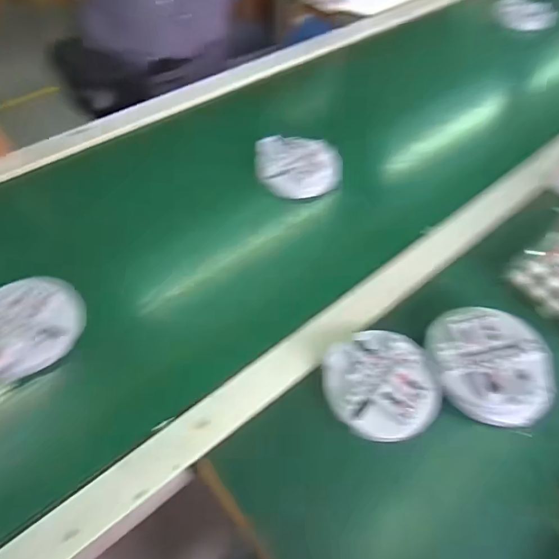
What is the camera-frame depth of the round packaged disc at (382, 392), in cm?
38.9
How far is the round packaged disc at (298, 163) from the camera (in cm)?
55.8
